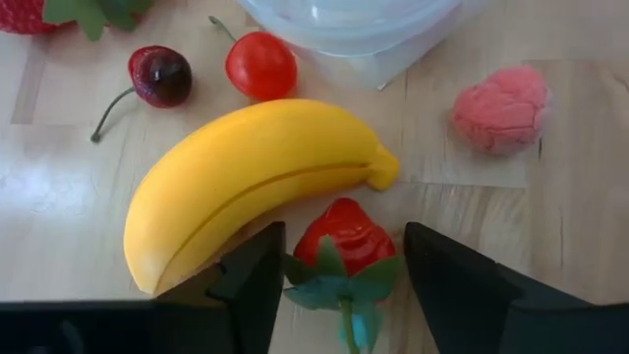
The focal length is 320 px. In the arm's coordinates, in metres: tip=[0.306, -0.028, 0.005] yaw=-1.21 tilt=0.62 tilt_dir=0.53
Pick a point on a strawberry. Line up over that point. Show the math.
Strawberry: at (344, 239)
Spot straight below the gripper: (346, 235)
Gap right in the picture ≈ -0.001 m
Gap up in the picture ≈ -0.002 m
Picture right, in the arm's axes = (cos(yaw), sin(yaw)) = (cos(-1.21), sin(-1.21)) = (0.353, -0.936)
Picture up, in the arm's axes = (-sin(yaw), cos(yaw)) = (0.936, 0.353)
Move = gap right × picture right + gap up × picture up = -0.001 × (0.353, -0.936) + (-0.002) × (0.936, 0.353) = (-0.002, 0.000) m
Goal = tip + move = (0.306, -0.028) + (-0.002, 0.000) = (0.304, -0.028) m
Length of the move = √((-0.002)² + 0.000²) = 0.002 m
Lined up already (within 0.02 m)? 0.002 < 0.02, so yes
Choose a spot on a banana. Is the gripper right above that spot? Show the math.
Banana: at (247, 182)
Spot straight below the gripper: (346, 235)
Gap right in the picture ≈ -0.028 m
Gap up in the picture ≈ 0.014 m
Picture right, in the arm's axes = (cos(yaw), sin(yaw)) = (cos(-1.21), sin(-1.21)) = (0.353, -0.936)
Picture up, in the arm's axes = (-sin(yaw), cos(yaw)) = (0.936, 0.353)
Move = gap right × picture right + gap up × picture up = -0.028 × (0.353, -0.936) + 0.014 × (0.936, 0.353) = (0.003, 0.031) m
Goal = tip + move = (0.306, -0.028) + (0.003, 0.031) = (0.309, 0.003) m
Length of the move = √(0.003² + 0.031²) = 0.031 m
Lined up (within 0.02 m)? 0.031 ≥ 0.02, so no
